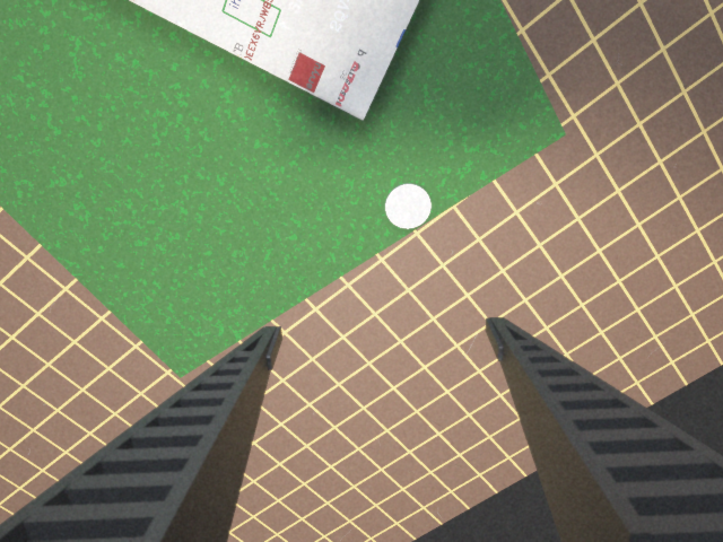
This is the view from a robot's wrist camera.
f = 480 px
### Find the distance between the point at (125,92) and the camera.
9.9 inches

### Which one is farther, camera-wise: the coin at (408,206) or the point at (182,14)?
the coin at (408,206)

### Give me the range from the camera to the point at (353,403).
13.0 inches

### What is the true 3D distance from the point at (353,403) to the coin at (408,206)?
5.7 inches

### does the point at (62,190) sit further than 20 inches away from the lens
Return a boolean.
false

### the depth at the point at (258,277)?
11.5 inches

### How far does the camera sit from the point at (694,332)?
12.1 inches

